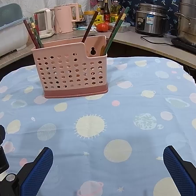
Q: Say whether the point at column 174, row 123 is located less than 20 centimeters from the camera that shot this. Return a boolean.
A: False
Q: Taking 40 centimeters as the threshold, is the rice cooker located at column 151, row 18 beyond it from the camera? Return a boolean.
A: True
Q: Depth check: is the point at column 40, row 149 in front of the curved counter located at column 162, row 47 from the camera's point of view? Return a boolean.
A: True
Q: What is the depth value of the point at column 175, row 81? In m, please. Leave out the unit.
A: 0.395
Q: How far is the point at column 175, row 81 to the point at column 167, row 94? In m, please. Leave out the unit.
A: 0.084
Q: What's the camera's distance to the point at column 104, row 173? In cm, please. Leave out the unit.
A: 20.4
